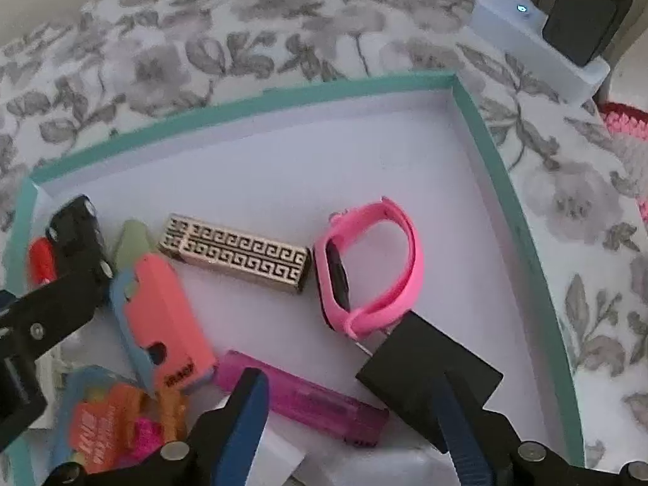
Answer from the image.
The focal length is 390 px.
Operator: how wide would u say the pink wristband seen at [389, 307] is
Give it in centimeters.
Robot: I'd say 4.7 centimetres.
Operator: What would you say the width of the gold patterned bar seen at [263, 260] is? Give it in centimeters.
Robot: The gold patterned bar seen at [263, 260]: about 2.2 centimetres.
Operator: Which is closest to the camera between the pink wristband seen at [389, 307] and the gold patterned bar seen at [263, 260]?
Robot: Looks like the pink wristband.
